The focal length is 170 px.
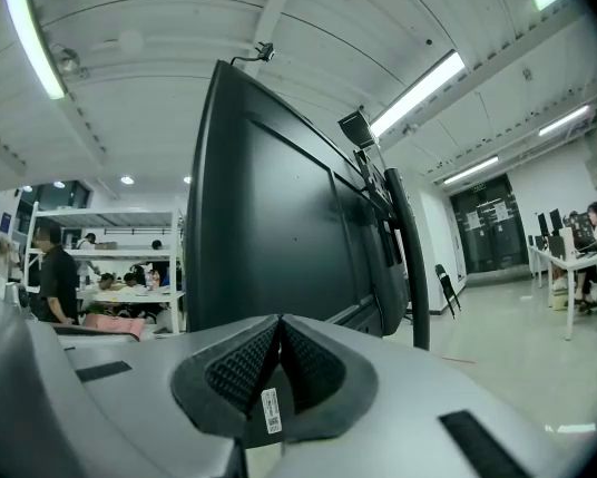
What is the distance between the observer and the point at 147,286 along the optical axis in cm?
126.3

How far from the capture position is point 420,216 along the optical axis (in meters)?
2.909

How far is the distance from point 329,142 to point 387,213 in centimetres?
28.5

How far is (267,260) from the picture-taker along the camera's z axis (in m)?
0.199

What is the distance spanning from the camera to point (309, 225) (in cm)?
27.4

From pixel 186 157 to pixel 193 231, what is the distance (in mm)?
2616

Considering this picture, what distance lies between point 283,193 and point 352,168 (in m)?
0.466

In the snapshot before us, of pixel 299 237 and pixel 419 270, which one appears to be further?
pixel 419 270

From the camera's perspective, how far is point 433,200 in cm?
332.8

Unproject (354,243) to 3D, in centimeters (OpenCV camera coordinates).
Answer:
(13.2, 1.1, 38.8)

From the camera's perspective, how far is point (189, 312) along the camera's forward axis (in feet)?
0.436

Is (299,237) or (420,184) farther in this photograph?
(420,184)

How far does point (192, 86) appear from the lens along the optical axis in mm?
1023

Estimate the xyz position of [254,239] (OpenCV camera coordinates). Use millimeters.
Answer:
(-52, 0, 192)

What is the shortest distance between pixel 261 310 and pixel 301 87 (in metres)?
1.937

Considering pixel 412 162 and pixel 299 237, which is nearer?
pixel 299 237

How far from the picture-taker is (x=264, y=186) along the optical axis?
22.2cm

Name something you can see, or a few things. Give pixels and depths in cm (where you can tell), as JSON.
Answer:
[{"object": "screen", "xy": [271, 220], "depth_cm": 21.8}, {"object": "small white label", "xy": [271, 409]}]
